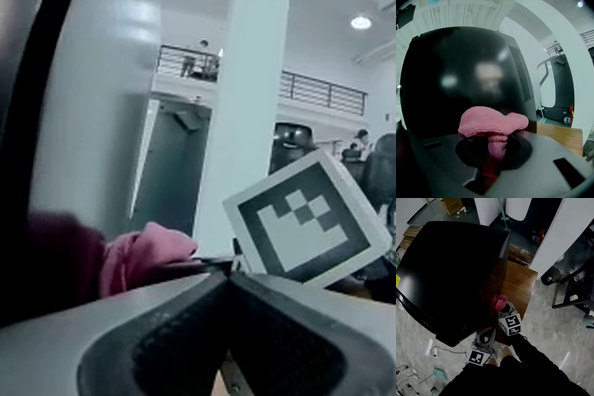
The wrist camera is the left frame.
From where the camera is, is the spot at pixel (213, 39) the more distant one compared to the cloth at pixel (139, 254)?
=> yes
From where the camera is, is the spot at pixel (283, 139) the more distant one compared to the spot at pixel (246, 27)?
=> yes
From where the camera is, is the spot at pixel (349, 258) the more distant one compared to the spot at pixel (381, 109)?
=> no
